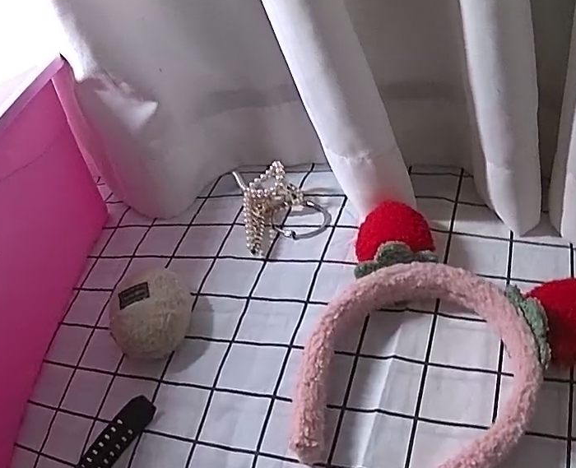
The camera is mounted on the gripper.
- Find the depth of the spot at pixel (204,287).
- 40.9 centimetres
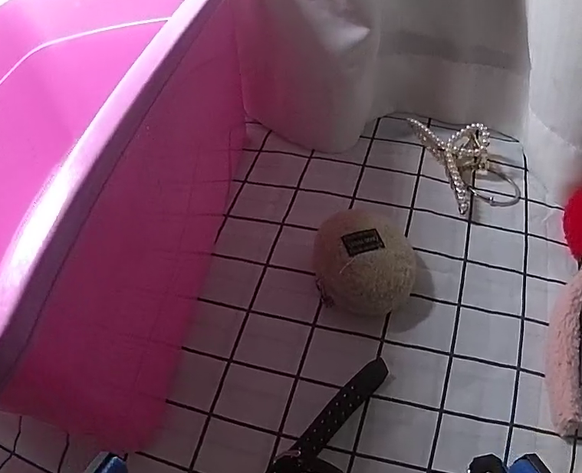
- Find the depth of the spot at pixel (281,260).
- 35.0 centimetres
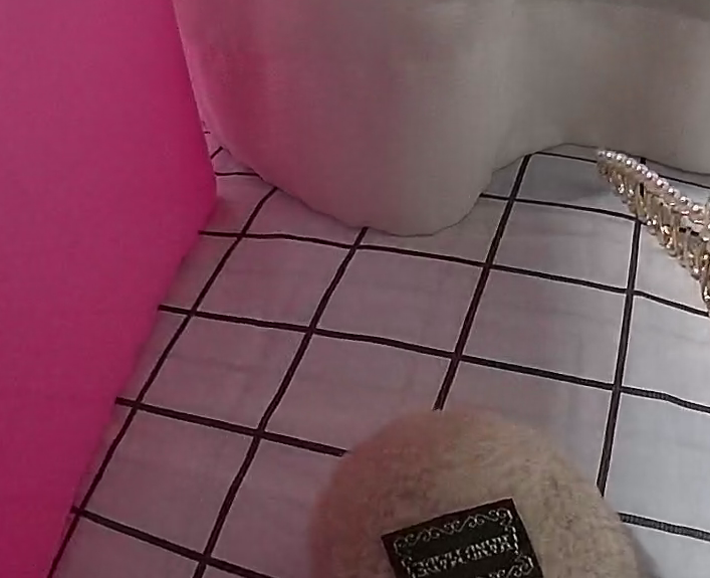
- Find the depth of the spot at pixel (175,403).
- 18.7 centimetres
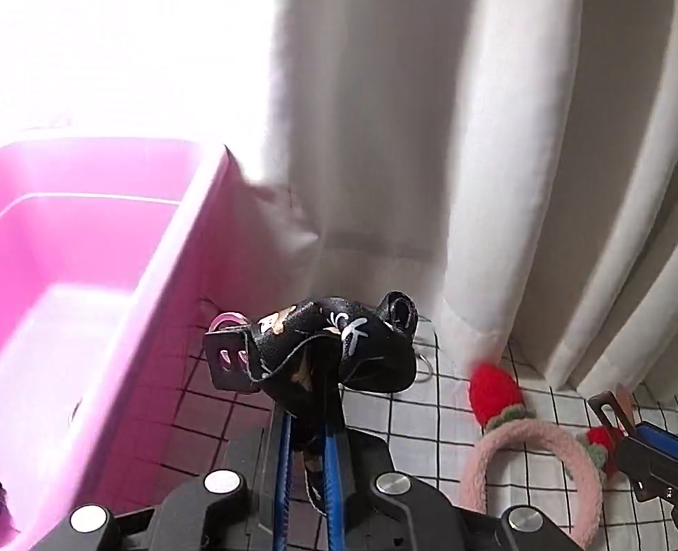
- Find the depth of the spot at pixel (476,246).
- 34.6 centimetres
